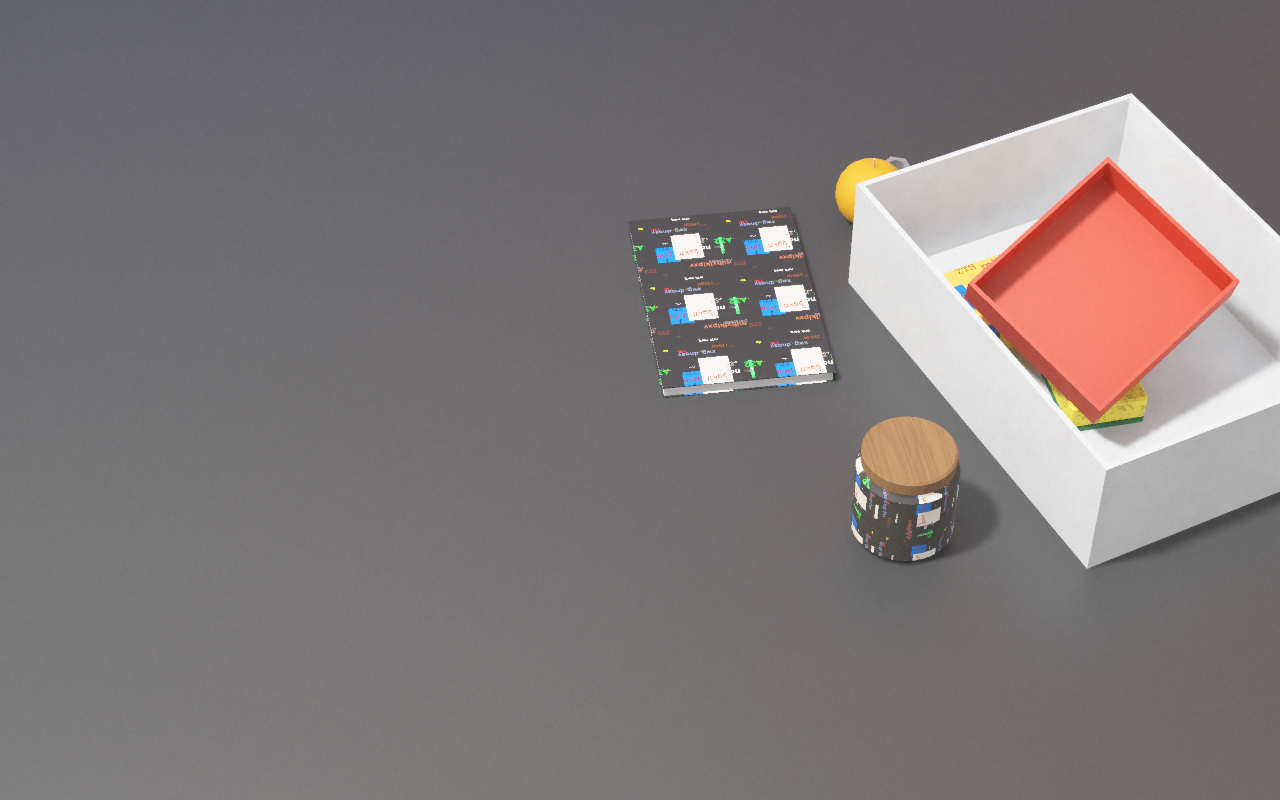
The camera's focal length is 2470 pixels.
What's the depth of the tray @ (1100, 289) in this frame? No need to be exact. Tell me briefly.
Looking through the camera, the tray @ (1100, 289) is about 2.2 m away.

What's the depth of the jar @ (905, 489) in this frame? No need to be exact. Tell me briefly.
Looking through the camera, the jar @ (905, 489) is about 2.0 m away.

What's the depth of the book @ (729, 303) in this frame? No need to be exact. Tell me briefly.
Looking through the camera, the book @ (729, 303) is about 2.3 m away.

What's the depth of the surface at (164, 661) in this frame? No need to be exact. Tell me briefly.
Looking through the camera, the surface at (164, 661) is about 2.0 m away.

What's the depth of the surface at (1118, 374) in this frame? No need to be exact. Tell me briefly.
Looking through the camera, the surface at (1118, 374) is about 2.2 m away.

